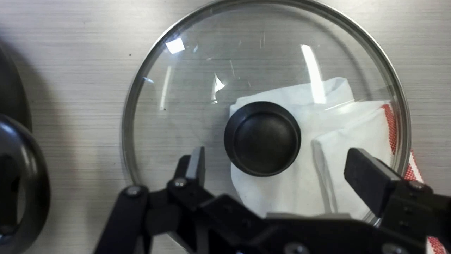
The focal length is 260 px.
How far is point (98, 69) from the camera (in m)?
0.243
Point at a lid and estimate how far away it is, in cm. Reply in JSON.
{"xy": [265, 85], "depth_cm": 24.4}
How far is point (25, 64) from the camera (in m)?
0.243
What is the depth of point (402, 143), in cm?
22.8
